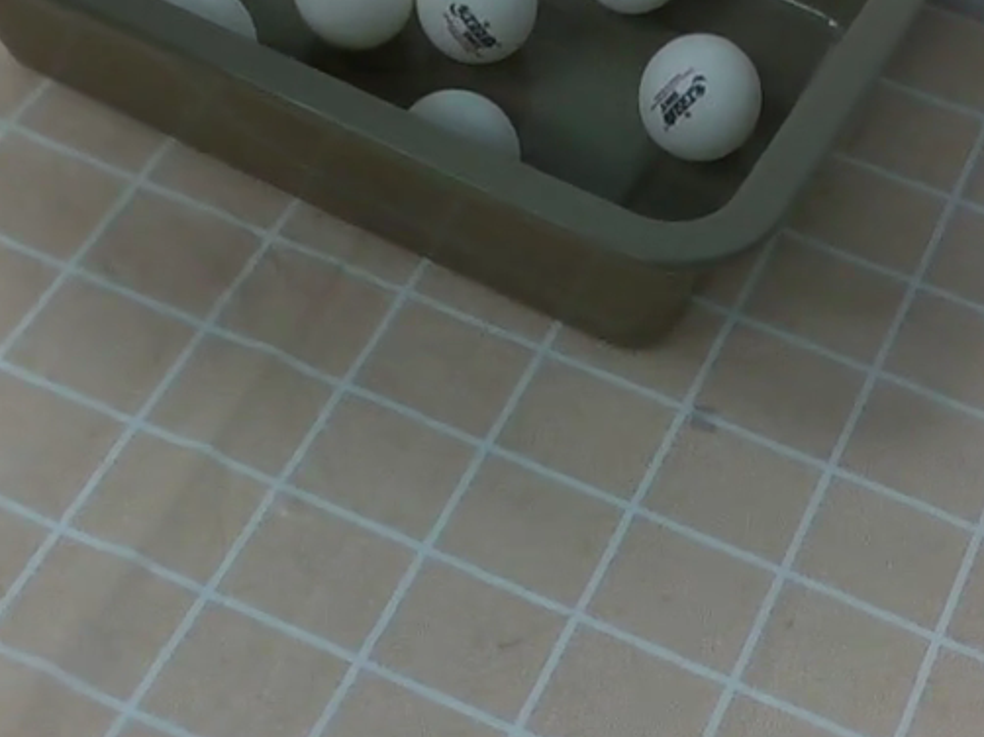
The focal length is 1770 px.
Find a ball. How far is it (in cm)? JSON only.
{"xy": [698, 75], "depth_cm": 55.9}
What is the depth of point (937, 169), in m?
0.597
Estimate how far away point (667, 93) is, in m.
0.562
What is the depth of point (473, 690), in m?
0.487
